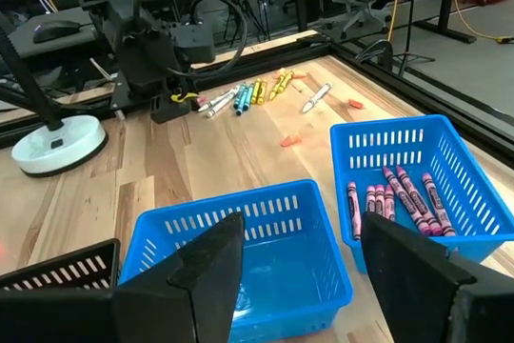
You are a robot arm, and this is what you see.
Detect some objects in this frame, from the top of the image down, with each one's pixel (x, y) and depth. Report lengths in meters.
1. black computer mouse: [46, 31], 0.815 m
2. pink crayon: [379, 189], 0.312 m
3. pink crayon: [370, 191], 0.311 m
4. pink crayon: [419, 202], 0.289 m
5. pink crayon: [441, 213], 0.276 m
6. pink crayon: [420, 222], 0.272 m
7. blue plastic basket: [294, 281], 0.253 m

